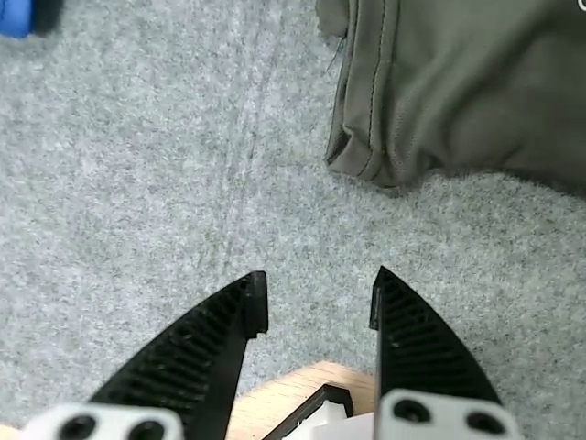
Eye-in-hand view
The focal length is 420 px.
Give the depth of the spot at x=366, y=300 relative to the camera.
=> About 7.9 in.
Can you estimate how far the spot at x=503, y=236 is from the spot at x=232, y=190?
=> About 4.9 in.
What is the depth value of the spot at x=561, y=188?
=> About 7.2 in.
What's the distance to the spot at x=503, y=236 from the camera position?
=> About 7.4 in.
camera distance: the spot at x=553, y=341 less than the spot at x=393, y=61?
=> No.
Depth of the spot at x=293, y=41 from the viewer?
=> About 7.1 in.
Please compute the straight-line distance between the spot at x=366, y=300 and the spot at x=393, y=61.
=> About 4.2 in.
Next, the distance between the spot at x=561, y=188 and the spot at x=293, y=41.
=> About 5.2 in.
